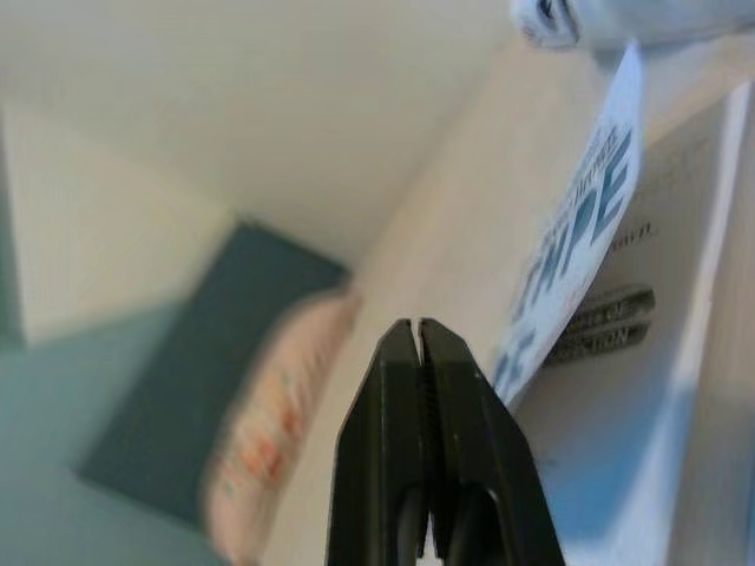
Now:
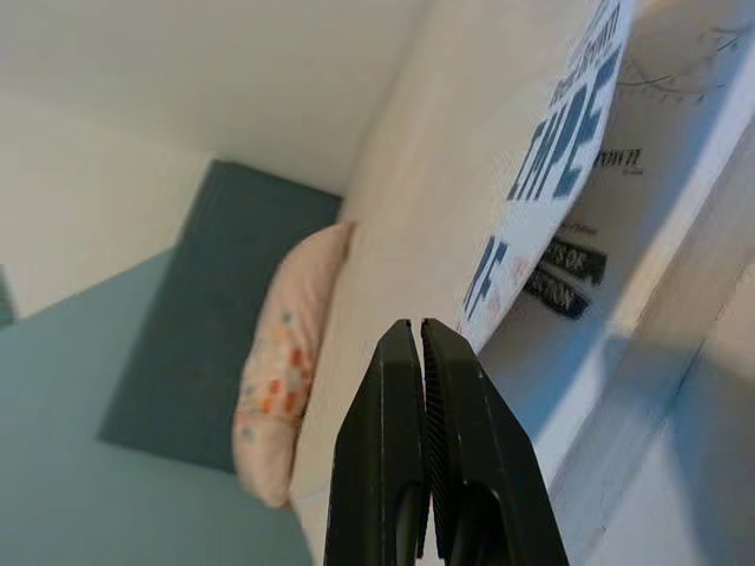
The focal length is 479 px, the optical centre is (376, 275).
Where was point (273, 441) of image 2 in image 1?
[253, 503]
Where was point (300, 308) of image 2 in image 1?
[299, 372]
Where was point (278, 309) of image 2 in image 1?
[278, 369]
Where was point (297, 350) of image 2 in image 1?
[291, 414]
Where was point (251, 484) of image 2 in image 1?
[223, 546]
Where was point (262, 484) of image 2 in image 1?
[236, 545]
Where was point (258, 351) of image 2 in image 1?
[252, 409]
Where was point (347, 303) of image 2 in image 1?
[346, 374]
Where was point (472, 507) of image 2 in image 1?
on the gripper
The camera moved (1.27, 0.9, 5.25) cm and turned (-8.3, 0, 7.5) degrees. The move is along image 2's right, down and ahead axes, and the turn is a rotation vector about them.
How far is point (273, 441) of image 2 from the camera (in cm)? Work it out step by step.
In image 1: (253, 503)
Lens distortion: small
With the camera's turn undone = (253, 503) rotated by (8.3, 0, -7.5) degrees = (285, 436)
Parallax in x = 285 - 273 = 12 px
Pixels from centre = 285 - 376 = -91 px
Depth = (focal length * move right - pixels from centre * move ahead) / parallax = (479 * 1.27 - (-91) * 5.25) / 12 = (608.33 - (-477.75)) / 12 = 1086.08 / 12 = 90.5 cm
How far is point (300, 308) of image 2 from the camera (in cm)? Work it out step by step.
In image 1: (299, 372)
Lens distortion: small
With the camera's turn undone = (299, 372) rotated by (8.3, 0, -7.5) degrees = (309, 311)
Parallax in x = 309 - 300 = 9 px, too small to triangulate
Estimated depth ≈ 100.6 cm
